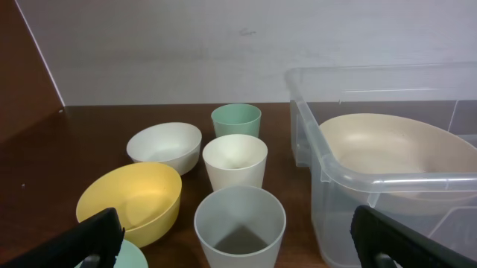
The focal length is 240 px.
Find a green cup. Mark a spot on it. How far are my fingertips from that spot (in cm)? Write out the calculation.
Where the fingertips would meet: pixel (237, 220), depth ≈ 9.5 cm
Green cup: pixel (235, 117), depth ≈ 41.0 cm
Forward = object depth - fingertip depth = 41.0 - 9.5 = 31.5 cm
Right of the fingertips ≈ -0.6 cm
Down from the fingertips ≈ -6.2 cm
Straight-line distance = sqrt(forward^2 + right^2 + down^2) = sqrt(31.5^2 + (-0.6)^2 + (-6.2)^2) = 32.1 cm
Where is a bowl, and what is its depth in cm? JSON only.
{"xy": [138, 189], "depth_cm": 34.2}
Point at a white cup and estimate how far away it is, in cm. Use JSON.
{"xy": [234, 153], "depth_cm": 33.1}
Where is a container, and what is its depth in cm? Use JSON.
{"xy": [425, 93], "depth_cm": 39.4}
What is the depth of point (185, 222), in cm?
30.8
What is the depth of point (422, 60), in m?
0.551
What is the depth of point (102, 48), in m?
0.597
